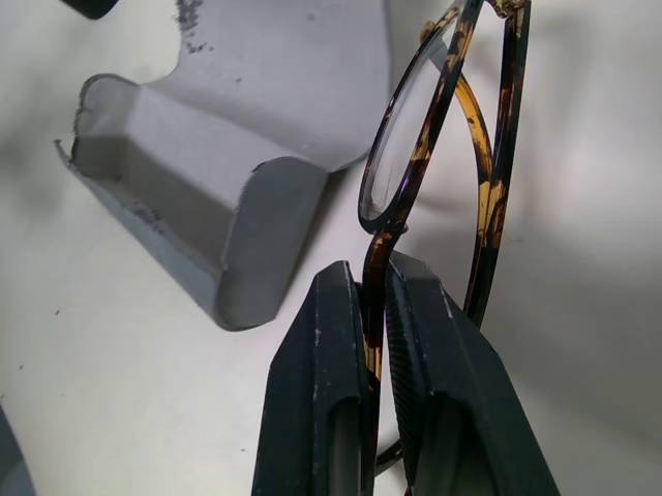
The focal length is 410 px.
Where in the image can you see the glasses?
(427, 138)

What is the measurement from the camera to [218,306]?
0.13 metres

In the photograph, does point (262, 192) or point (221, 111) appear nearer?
point (262, 192)

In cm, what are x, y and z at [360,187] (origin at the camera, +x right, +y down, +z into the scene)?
(1.1, -1.9, 13.5)

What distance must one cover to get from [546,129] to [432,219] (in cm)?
3.8

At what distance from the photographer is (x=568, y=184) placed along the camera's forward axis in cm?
10.3

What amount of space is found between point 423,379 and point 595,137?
3.23 inches

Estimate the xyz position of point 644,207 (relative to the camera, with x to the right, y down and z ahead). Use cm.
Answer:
(7.4, -0.9, 9.3)

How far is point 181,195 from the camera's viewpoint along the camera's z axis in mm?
194

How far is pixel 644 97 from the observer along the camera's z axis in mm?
98

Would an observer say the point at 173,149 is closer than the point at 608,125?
No

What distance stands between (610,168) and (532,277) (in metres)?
0.03

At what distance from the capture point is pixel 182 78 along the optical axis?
0.727 ft

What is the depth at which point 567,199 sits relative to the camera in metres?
0.10

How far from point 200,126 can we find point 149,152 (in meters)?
0.04

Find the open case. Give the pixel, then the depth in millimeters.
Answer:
[207,154], 190 millimeters

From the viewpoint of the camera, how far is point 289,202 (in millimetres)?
133

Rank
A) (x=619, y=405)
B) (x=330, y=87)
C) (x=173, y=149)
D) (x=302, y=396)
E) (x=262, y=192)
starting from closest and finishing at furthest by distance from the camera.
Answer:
(x=302, y=396) < (x=619, y=405) < (x=262, y=192) < (x=330, y=87) < (x=173, y=149)

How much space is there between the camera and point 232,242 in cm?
12.2
